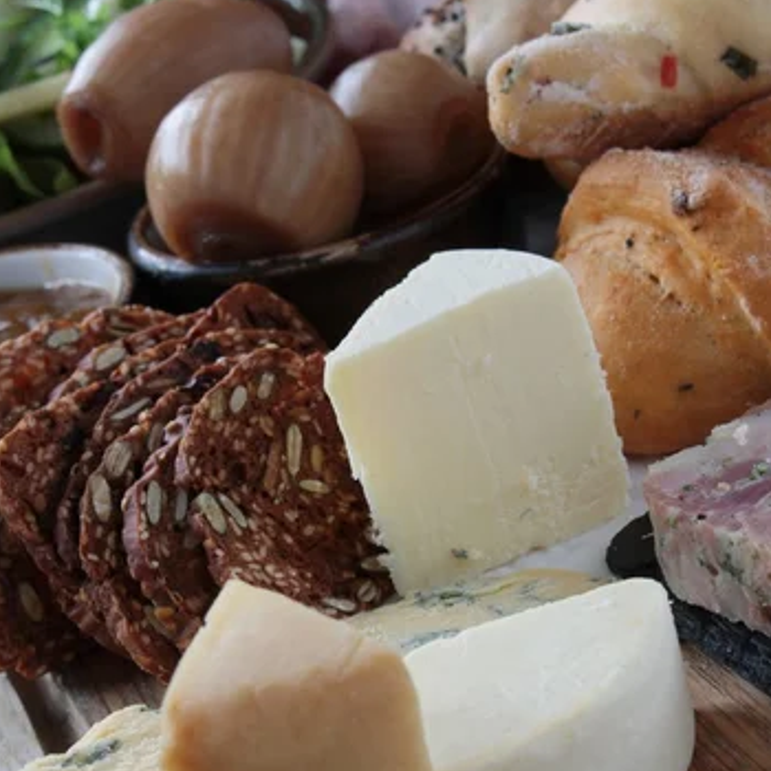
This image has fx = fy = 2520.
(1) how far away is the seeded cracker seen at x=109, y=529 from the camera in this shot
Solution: 0.460 metres.
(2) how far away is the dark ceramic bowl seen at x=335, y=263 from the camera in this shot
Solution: 0.543 metres.
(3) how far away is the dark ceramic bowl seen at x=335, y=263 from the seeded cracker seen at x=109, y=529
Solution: 0.106 metres.
